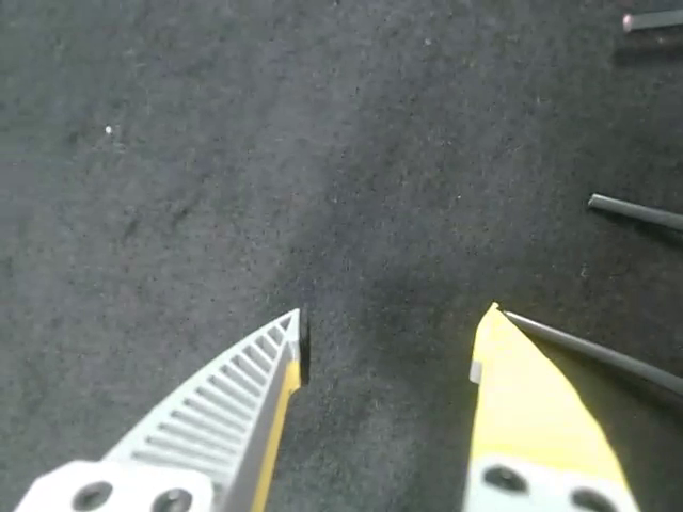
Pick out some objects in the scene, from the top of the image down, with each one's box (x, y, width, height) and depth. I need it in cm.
- thin grey metal rod: [622, 10, 61, 23]; 14.9 cm
- thin grey metal rod: [588, 194, 95, 36]; 15.3 cm
- thin grey metal rod: [504, 311, 179, 85]; 15.6 cm

